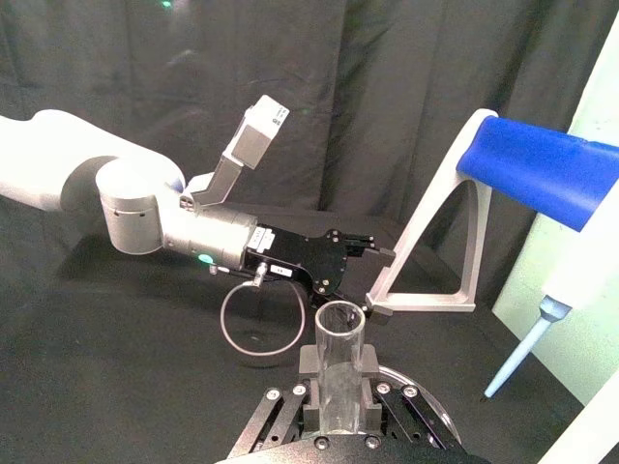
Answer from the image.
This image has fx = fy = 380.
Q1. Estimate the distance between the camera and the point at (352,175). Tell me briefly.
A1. 83.0cm.

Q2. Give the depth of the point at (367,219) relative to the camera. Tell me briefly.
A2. Roughly 84.8cm from the viewpoint.

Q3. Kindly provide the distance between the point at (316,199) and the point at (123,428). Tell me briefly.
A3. roughly 60.1cm

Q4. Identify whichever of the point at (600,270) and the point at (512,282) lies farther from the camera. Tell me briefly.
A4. Looks like the point at (512,282).

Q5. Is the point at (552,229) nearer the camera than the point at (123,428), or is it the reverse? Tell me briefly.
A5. Should be the point at (123,428).

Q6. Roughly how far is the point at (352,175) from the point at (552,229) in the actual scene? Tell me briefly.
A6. It comes to 44.2cm.

